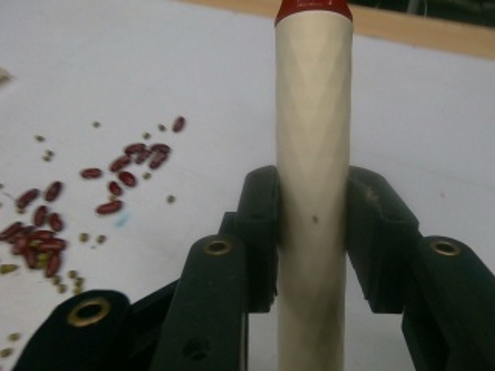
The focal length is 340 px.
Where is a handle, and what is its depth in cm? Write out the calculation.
Location: (313, 192)
Endpoints: (282, 190), (345, 190)
Apparent span = 345 - 282 = 63 px
Physical span ~ 1.7 cm
Depth = focal length * physical span / apparent span = 340 * 1.7 / 63 = 9.2 cm
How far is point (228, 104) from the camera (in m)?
0.284
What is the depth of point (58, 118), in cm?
28.5
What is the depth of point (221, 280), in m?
0.063
